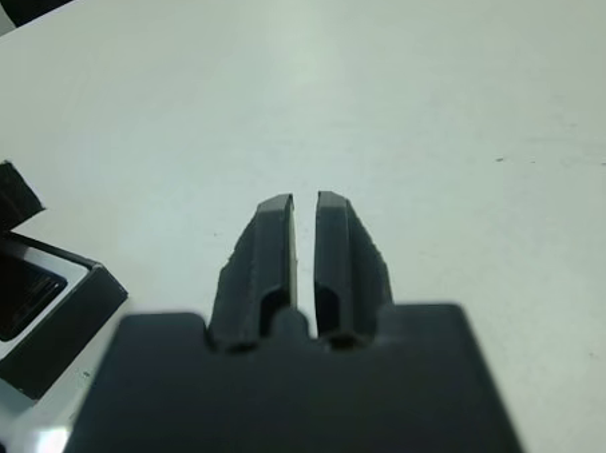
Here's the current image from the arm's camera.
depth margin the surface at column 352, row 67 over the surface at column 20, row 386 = 5.9 in
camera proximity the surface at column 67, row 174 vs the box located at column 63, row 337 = The box located at column 63, row 337
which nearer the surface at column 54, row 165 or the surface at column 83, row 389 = The surface at column 83, row 389
